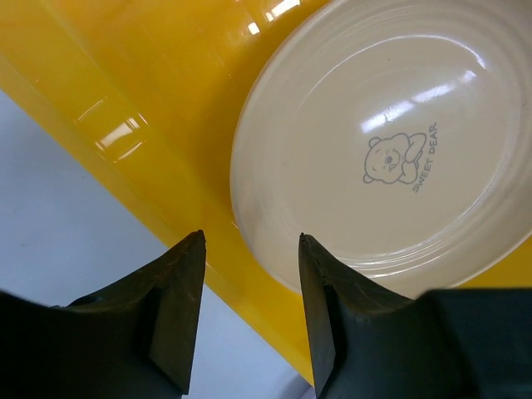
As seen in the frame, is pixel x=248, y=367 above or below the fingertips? below
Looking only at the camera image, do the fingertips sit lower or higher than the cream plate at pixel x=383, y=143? lower
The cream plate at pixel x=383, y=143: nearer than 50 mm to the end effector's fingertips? no
